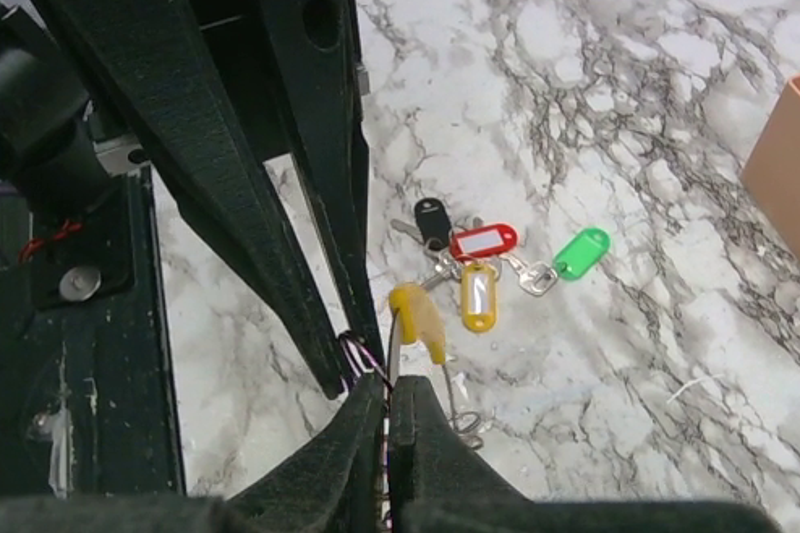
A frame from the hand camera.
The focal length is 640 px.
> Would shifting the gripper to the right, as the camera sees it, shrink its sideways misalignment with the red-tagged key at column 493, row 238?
yes
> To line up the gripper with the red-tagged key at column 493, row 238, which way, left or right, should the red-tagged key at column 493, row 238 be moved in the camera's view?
left
